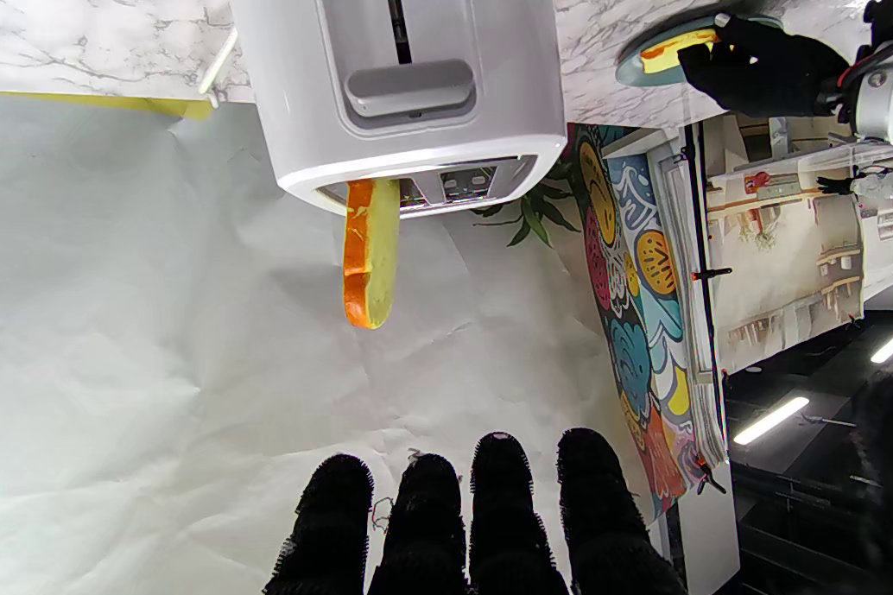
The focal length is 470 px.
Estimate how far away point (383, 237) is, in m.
0.27
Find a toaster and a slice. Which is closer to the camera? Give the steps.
Toaster: at (403, 94), depth: about 17.0 cm
Slice: at (371, 251), depth: about 24.5 cm
Compare the depths: 17.0 < 24.5
Answer: toaster
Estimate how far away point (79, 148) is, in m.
0.62
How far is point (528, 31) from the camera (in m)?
0.18
